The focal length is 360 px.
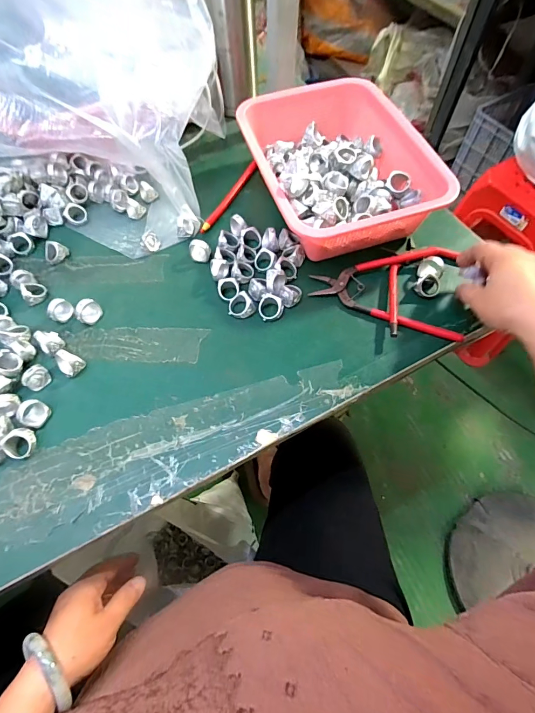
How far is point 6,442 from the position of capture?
0.335 metres

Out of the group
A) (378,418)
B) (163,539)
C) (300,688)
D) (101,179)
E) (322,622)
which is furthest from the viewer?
(378,418)

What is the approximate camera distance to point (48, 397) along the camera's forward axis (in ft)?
1.213

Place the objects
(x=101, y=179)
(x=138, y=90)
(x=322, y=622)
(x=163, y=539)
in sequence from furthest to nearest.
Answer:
1. (x=163, y=539)
2. (x=101, y=179)
3. (x=138, y=90)
4. (x=322, y=622)

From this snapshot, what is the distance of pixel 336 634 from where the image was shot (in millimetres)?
217

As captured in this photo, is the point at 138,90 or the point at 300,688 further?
the point at 138,90

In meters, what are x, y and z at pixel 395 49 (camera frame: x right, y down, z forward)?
(0.559, -1.343, 1.594)

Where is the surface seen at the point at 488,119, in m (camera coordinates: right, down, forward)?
(0.780, -0.835, 1.282)

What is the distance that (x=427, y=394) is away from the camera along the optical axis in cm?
110.6

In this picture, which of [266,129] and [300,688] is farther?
[266,129]

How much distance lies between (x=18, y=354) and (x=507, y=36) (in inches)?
73.23

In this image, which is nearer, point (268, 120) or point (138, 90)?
point (138, 90)

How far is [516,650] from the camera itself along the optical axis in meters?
0.211

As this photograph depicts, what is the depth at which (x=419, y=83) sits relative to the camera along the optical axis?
1.577 m

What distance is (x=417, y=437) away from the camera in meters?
1.060

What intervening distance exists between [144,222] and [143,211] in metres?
0.014

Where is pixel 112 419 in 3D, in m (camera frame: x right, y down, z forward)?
(-0.153, 0.062, 0.359)

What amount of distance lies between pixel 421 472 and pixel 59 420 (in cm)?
95.0

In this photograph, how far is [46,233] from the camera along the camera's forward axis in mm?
475

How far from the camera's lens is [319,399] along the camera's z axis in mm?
360

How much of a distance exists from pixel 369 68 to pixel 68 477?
84.59 inches

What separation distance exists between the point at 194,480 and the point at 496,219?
95.7cm

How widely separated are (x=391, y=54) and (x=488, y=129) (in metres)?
0.658
